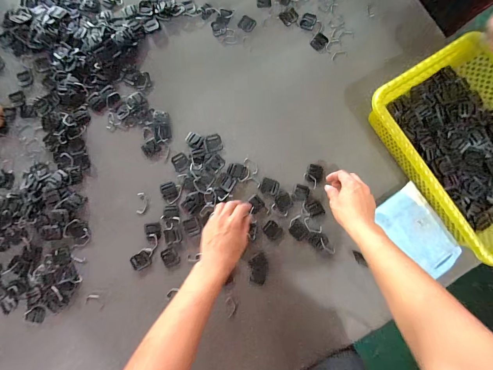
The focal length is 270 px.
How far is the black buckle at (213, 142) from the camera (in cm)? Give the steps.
Endpoints: (211, 134), (215, 152)
Actual span ≈ 3.7 cm
Apparent span = √((215 - 211)² + (152 - 134)²) = 18 px
Depth = focal length · actual span / apparent span = 270 · 3.7 / 18 = 55.5 cm
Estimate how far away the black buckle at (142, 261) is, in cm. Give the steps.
Endpoints: (131, 266), (151, 253)
Actual span ≈ 4.5 cm
Apparent span = √((151 - 131)² + (266 - 253)²) = 24 px
Depth = focal length · actual span / apparent span = 270 · 4.5 / 24 = 50.6 cm
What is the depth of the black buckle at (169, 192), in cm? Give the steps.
Endpoints: (159, 190), (178, 190)
Actual span ≈ 3.7 cm
Apparent span = 178 - 159 = 19 px
Depth = focal length · actual span / apparent span = 270 · 3.7 / 19 = 52.6 cm
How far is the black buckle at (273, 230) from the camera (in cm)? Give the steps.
Endpoints: (265, 224), (280, 238)
Actual span ≈ 4.0 cm
Apparent span = √((280 - 265)² + (238 - 224)²) = 21 px
Depth = focal length · actual span / apparent span = 270 · 4.0 / 21 = 51.4 cm
